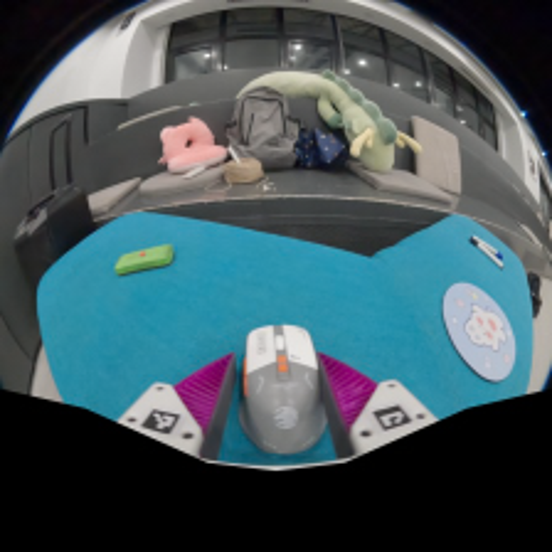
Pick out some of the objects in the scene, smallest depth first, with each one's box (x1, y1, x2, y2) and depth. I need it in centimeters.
- green case: [116, 244, 175, 276]; 31.1 cm
- gray cushion: [89, 177, 140, 217]; 67.6 cm
- green dragon plush toy: [237, 71, 421, 172]; 70.5 cm
- gray cushion: [140, 165, 224, 195]; 70.8 cm
- beige pouch: [224, 158, 264, 185]; 71.4 cm
- gray cushion: [347, 160, 456, 205]; 76.0 cm
- gray backpack: [227, 86, 298, 170]; 79.8 cm
- pink neck pillow: [158, 118, 227, 172]; 85.2 cm
- navy blue bag: [296, 128, 350, 170]; 87.4 cm

